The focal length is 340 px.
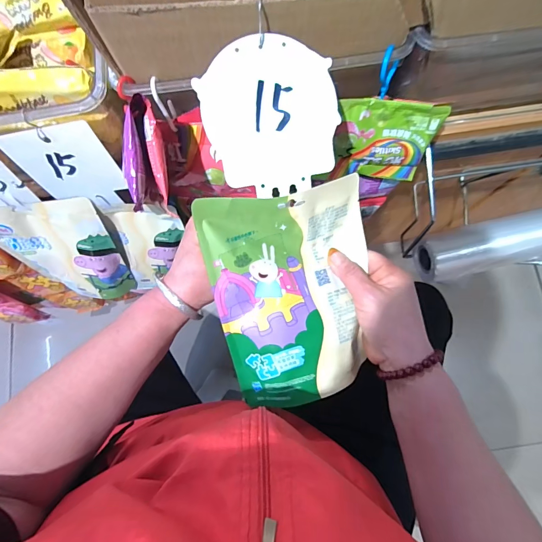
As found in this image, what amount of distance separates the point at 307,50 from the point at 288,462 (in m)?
0.319

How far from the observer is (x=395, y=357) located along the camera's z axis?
0.299 m

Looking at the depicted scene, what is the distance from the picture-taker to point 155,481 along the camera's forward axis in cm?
23.3

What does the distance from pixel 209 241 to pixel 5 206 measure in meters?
0.312

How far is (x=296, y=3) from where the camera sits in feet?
0.907

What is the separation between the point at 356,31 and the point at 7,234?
494 millimetres

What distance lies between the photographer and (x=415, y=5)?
305 millimetres

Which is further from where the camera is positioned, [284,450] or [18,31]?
[18,31]

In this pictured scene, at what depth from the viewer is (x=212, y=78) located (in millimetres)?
282

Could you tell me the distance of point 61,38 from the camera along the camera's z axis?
350 millimetres

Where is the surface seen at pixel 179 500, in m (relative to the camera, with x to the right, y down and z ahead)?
(-0.056, 0.141, 0.211)

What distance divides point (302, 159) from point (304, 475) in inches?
9.58

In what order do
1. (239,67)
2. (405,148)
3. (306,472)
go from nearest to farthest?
(306,472), (239,67), (405,148)

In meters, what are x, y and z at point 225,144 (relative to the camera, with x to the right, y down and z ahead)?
(-0.038, -0.106, 0.289)

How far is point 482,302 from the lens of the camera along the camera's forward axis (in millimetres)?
1000

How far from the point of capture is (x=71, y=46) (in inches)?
13.99

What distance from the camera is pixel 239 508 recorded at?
0.196 meters

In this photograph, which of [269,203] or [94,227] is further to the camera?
[94,227]

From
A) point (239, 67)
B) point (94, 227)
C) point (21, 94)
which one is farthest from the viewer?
point (94, 227)

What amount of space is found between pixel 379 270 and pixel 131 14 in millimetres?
302

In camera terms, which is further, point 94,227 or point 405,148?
point 94,227

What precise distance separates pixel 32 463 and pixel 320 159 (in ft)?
1.116

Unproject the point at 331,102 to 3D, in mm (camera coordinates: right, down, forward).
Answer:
(53, -148, 301)
